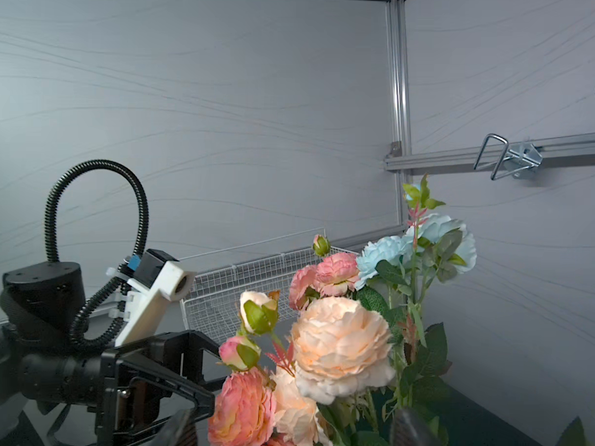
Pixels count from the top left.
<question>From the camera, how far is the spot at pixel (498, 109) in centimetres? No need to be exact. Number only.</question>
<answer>69</answer>
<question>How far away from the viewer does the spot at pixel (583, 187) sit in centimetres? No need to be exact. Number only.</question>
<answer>57</answer>
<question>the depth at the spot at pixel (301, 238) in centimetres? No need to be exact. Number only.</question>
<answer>82</answer>
